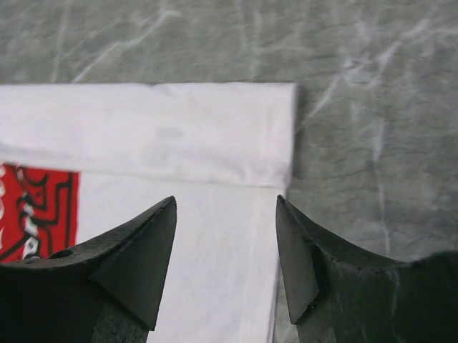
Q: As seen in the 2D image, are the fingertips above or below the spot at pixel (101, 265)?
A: Above
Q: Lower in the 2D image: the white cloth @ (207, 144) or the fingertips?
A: The fingertips
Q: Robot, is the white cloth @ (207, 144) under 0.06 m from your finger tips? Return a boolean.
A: False
